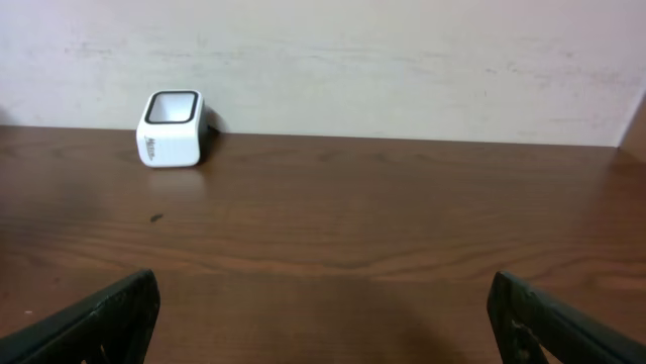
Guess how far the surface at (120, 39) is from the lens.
54.2 cm
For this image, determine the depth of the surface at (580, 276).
32.6 cm
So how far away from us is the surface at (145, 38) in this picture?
54.0 cm
